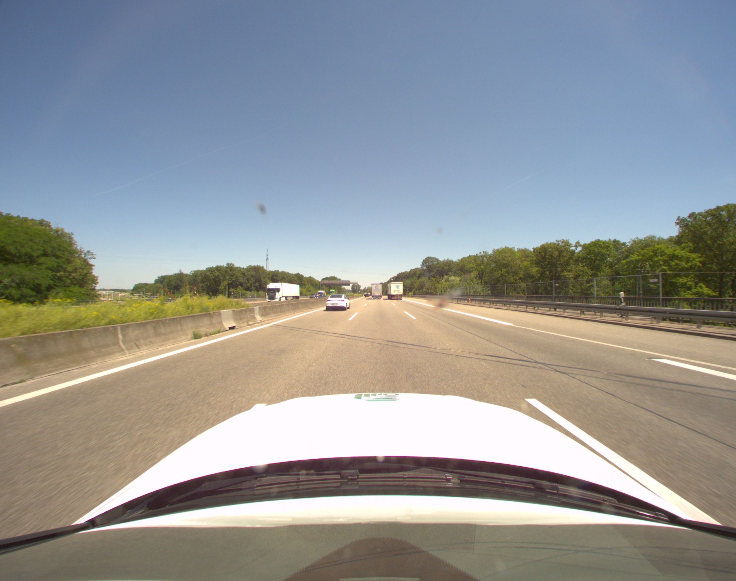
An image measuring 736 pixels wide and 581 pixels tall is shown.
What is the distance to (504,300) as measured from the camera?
85.0ft

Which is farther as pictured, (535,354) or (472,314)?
(472,314)

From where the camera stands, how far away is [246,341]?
31.3 ft

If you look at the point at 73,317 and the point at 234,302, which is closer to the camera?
the point at 73,317

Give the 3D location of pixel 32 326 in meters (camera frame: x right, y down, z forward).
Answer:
(-7.56, 0.83, 6.11)

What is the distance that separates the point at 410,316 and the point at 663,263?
4470cm

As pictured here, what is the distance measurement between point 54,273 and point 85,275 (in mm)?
42432

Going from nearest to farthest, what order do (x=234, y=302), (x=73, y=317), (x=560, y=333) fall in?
(x=73, y=317)
(x=560, y=333)
(x=234, y=302)

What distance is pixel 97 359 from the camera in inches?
256

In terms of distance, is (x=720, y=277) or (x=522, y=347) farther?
(x=720, y=277)

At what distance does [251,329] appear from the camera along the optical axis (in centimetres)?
1298

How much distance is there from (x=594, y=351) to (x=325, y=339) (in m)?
7.68

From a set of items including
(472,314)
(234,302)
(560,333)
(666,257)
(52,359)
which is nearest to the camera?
(52,359)

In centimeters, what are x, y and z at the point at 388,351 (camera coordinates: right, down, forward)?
(40, 167, 739)

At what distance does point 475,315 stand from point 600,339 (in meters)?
10.0

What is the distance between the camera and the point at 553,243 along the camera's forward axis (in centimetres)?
7698

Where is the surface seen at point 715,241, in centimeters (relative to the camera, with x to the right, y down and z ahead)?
(6292, -851, 5058)

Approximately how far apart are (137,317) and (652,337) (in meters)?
15.9

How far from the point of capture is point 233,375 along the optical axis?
213 inches

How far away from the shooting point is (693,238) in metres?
57.7

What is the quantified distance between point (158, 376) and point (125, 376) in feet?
2.36

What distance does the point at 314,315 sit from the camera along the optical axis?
2051 cm

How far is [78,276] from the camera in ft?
195
